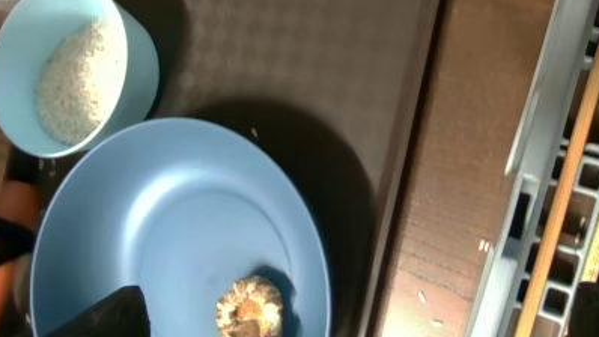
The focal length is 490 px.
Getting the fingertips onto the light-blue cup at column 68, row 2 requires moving 20.7cm left, 2.3cm up and 27.6cm forward.
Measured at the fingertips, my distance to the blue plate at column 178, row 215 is 26.4cm.
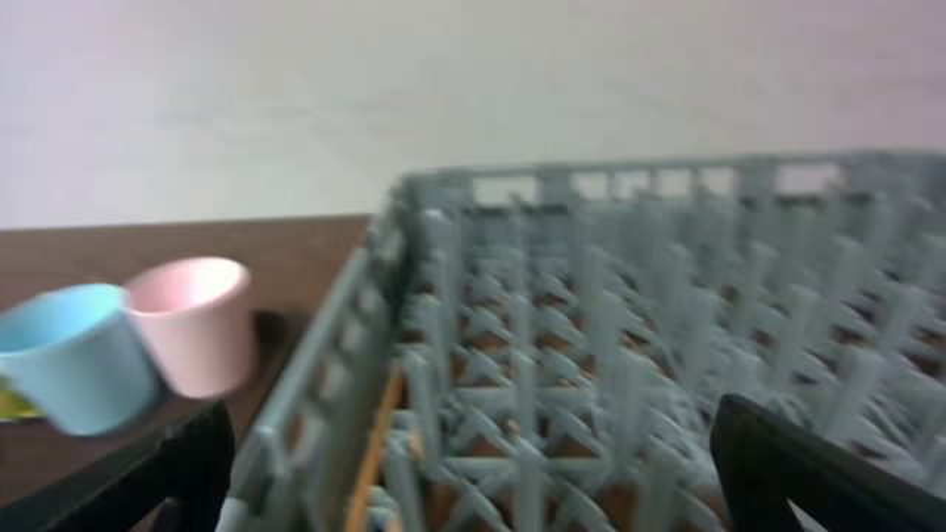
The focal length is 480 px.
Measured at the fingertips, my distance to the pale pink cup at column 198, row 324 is 27.8cm.
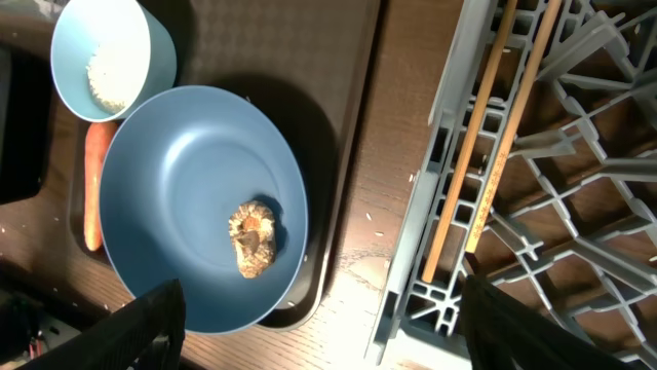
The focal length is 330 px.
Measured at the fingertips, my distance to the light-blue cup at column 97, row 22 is 36.3cm.
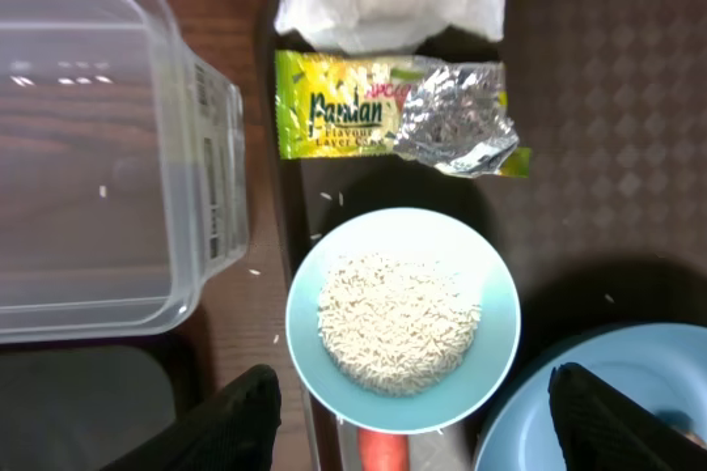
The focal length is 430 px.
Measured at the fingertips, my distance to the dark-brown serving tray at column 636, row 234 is 21.9cm.
